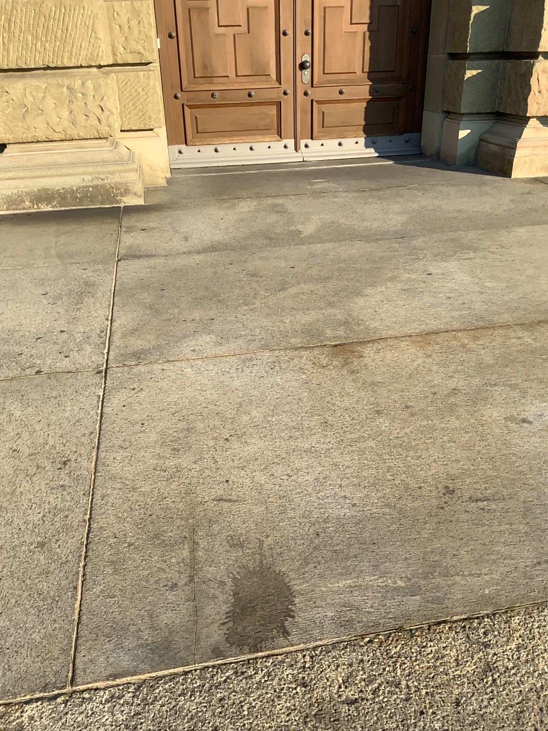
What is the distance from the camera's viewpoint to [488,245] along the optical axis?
3715 mm

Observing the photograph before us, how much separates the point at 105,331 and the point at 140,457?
3.27 ft

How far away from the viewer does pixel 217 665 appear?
121 cm

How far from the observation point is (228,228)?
4.08 metres

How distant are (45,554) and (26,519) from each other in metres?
0.16

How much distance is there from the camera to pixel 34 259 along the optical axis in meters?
3.62

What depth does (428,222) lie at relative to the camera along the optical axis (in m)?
4.29

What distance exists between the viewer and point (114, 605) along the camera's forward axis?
138 cm

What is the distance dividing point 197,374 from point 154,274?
3.86ft

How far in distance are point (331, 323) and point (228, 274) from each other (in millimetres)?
818

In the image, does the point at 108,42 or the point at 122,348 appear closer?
the point at 122,348

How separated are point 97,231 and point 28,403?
7.19 feet

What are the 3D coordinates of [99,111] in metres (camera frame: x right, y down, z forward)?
(-1.33, -1.89, 4.65)

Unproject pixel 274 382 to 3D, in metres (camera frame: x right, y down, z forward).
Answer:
(0.00, 0.09, 2.27)

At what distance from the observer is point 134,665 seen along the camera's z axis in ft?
4.03

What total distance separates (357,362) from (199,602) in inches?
49.9

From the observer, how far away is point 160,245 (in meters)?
3.77

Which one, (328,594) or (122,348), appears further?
(122,348)

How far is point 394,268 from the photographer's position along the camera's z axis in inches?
132

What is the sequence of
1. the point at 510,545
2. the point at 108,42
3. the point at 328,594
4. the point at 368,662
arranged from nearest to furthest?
the point at 368,662 < the point at 328,594 < the point at 510,545 < the point at 108,42

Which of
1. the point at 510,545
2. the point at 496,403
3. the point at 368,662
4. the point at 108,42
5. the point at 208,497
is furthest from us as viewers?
the point at 108,42

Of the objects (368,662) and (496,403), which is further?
(496,403)

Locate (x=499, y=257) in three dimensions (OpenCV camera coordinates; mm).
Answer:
(1307, -579, 3494)
